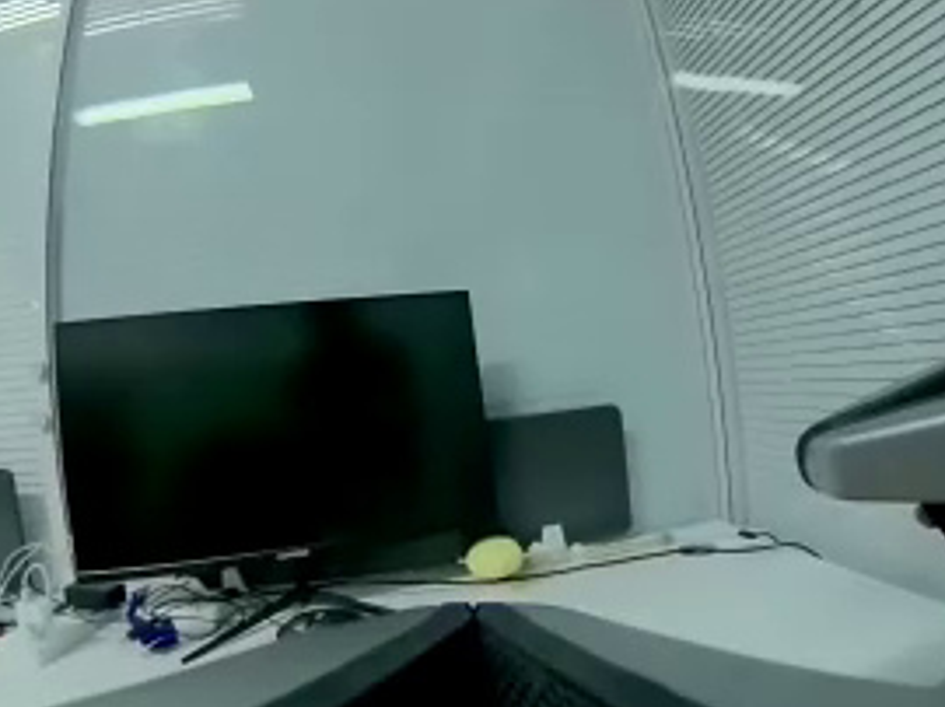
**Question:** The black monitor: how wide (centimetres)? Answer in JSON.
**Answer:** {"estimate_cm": 35.7}

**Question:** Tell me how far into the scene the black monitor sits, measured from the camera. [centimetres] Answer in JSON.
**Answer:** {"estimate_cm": 73.4}

